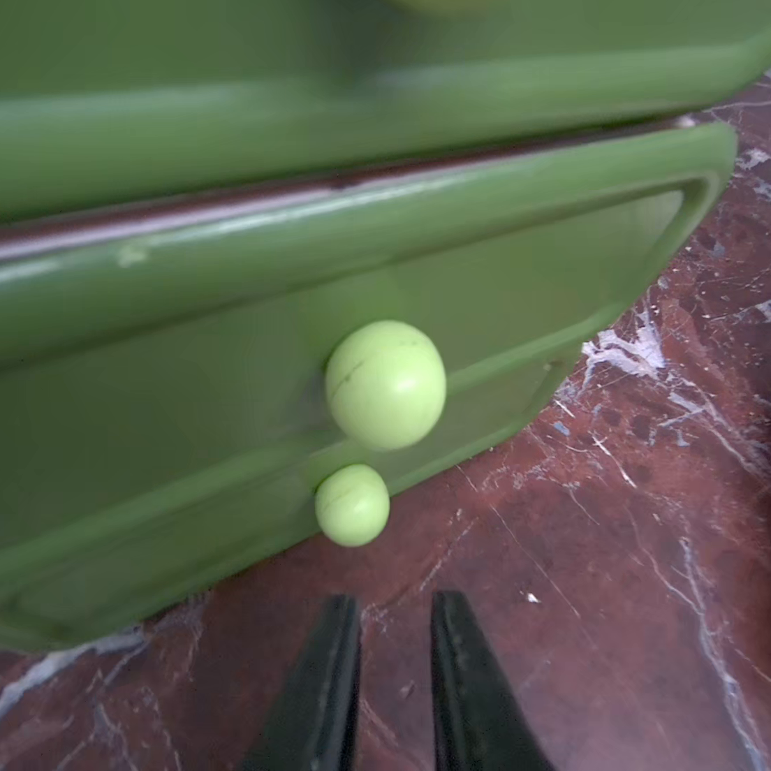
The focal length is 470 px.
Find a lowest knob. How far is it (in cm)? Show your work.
Pixel: (351, 505)
Edge pixels: (316, 518), (389, 494)
Span in the image = √((389 - 316)² + (518 - 494)²) = 77 px
Physical span ≈ 2.3 cm
Distance = focal length × physical span / span in the image = 470 × 2.3 / 77 = 14.0 cm
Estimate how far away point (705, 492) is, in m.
0.224
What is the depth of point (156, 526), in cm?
10.4
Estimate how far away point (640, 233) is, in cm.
11.4
